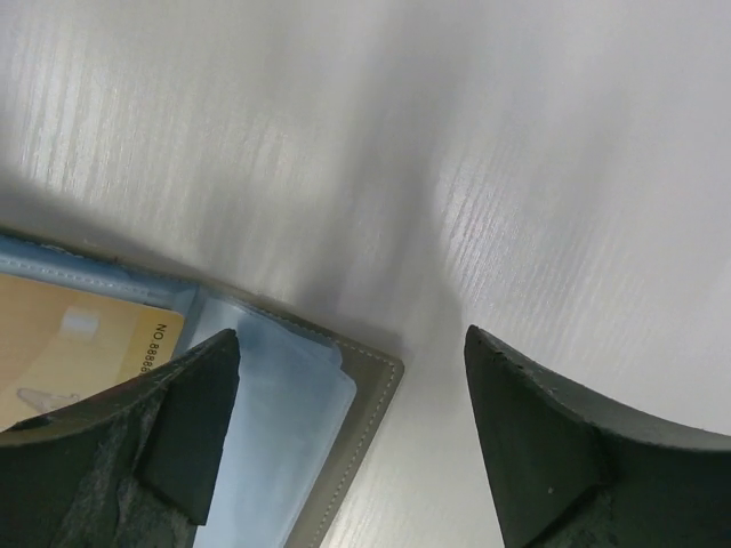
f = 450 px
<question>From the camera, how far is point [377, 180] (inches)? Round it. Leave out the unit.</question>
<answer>6</answer>
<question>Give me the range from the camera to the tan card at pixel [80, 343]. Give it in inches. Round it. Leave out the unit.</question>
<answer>5</answer>
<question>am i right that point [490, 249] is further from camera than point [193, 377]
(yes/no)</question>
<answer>yes</answer>
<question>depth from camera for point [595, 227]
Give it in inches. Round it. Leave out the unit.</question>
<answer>6</answer>
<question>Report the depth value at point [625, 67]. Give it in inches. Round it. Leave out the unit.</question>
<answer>5</answer>
